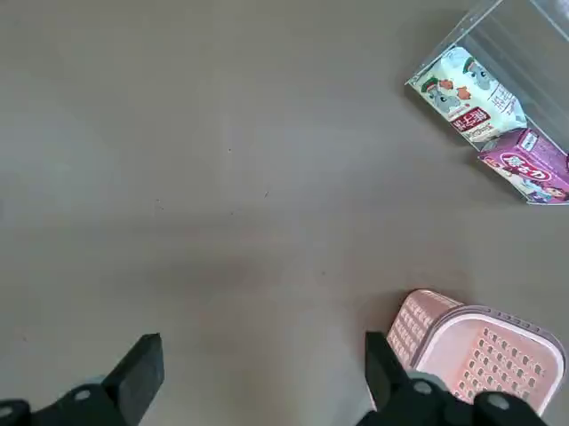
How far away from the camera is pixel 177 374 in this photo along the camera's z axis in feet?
2.124

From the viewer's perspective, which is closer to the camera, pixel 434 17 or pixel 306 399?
pixel 434 17

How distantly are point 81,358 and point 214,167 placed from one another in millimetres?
439

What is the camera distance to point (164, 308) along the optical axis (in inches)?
24.89

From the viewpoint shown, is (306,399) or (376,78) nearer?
(376,78)

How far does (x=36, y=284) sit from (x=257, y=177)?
44.7 centimetres

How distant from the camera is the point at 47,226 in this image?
2.004 ft

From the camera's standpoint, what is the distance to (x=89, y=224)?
61.1cm

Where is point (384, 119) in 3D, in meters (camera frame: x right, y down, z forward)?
(0.173, -0.167, 0.601)

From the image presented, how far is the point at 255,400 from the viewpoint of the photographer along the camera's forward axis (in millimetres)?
658

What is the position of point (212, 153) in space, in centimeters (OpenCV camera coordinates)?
(-12.9, -10.8, 60.2)

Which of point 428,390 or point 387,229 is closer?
point 428,390

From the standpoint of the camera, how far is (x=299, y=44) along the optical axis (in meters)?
0.584

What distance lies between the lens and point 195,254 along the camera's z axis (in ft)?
2.040

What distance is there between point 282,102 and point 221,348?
0.463 meters

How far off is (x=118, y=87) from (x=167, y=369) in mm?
519

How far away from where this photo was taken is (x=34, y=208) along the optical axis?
1.990 feet
